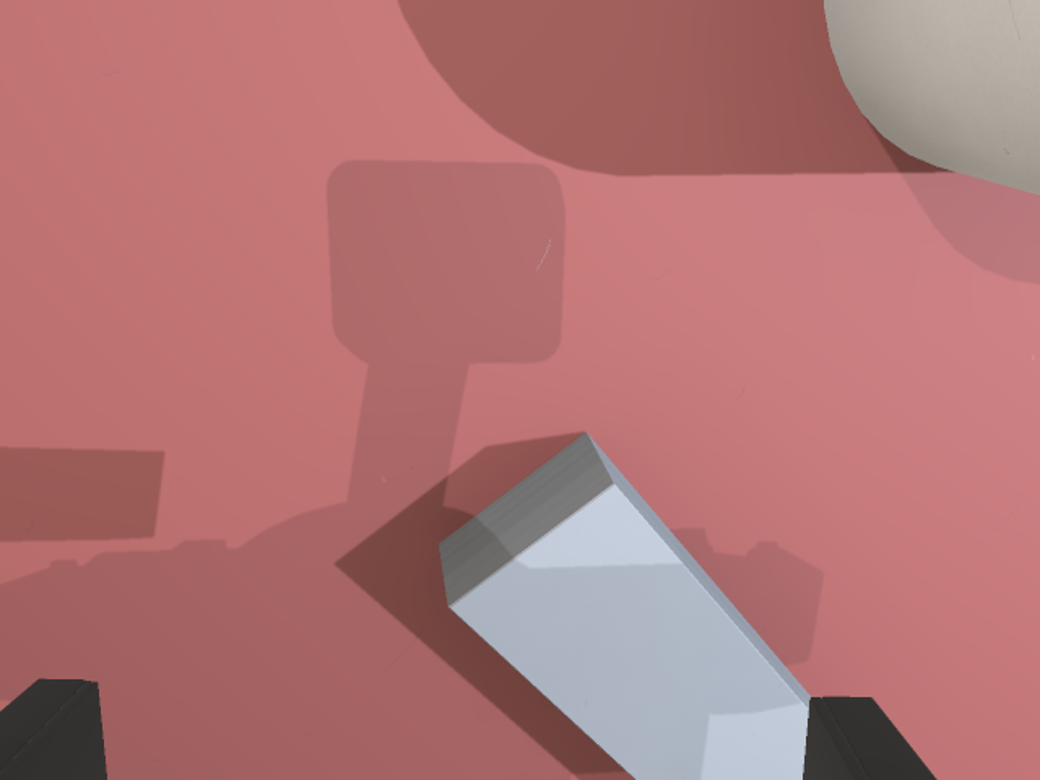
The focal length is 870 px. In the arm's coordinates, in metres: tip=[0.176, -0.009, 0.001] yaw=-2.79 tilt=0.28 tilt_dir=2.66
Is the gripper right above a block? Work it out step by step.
Block: at (624, 628)
Where the gripper would land: (412, 438)
Error right in the image ≈ 0.043 m
Error up in the image ≈ -0.038 m
Image right, in the arm's axes = (cos(yaw), sin(yaw)) = (cos(-2.79), sin(-2.79)) = (-0.939, -0.344)
Image up, in the arm's axes = (-sin(yaw), cos(yaw)) = (0.344, -0.939)
Move = error right × image right + error up × image up = 0.043 × (-0.939, -0.344) + (-0.038) × (0.344, -0.939) = (-0.053, 0.021) m
Target = tip + move = (0.176, -0.009) + (-0.053, 0.021) = (0.123, 0.012) m
Distance to move = √((-0.053)² + 0.021²) = 0.057 m
Lined up (within 0.02 m)? 0.057 ≥ 0.02, so no
